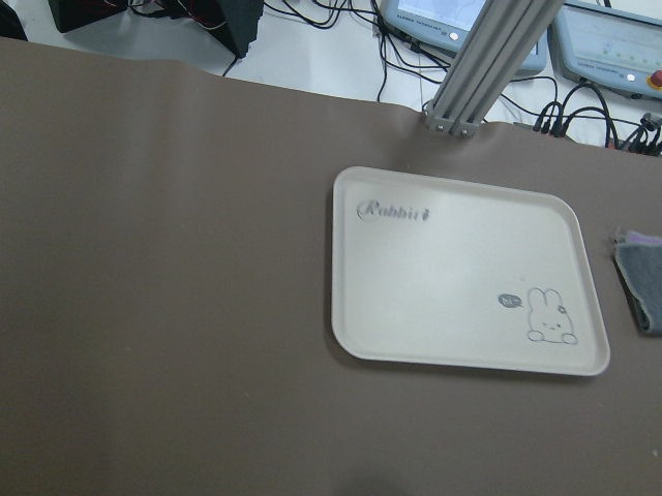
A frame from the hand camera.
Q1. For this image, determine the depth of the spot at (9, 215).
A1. Looks like 463 mm.

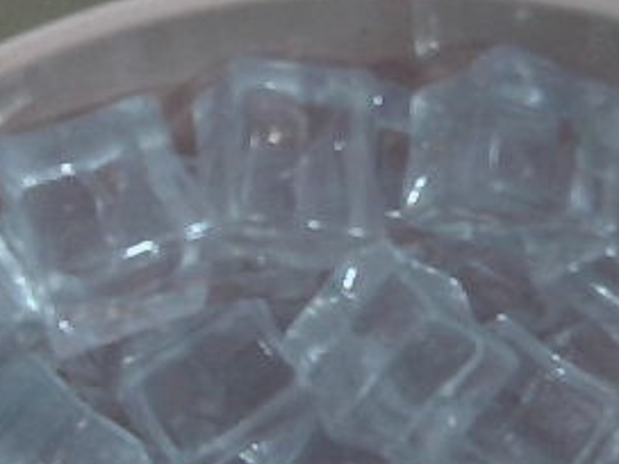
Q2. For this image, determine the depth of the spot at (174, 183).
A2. Looks like 140 mm.

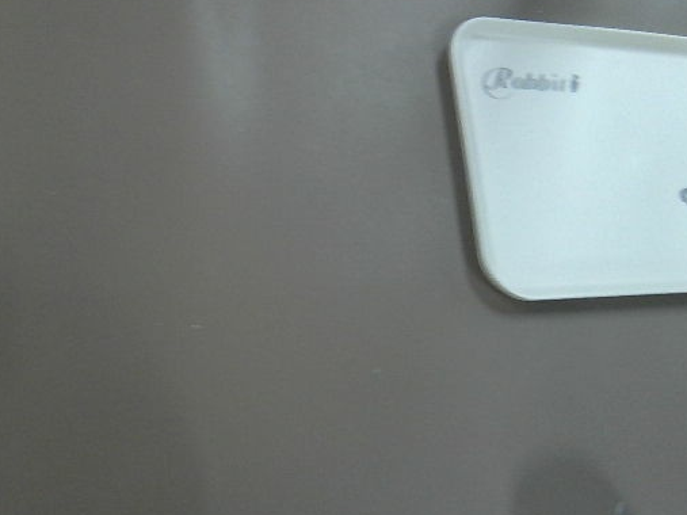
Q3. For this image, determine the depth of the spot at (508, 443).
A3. Looks like 400 mm.

